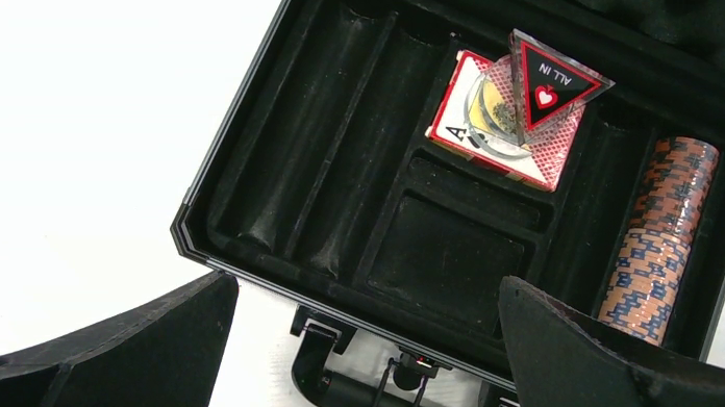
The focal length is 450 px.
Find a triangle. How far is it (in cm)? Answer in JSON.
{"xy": [559, 83], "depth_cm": 27.4}
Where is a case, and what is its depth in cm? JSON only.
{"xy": [335, 210], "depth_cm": 29.8}
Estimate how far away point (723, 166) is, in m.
0.296
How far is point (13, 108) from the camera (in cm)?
29.4
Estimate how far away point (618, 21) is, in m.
0.283
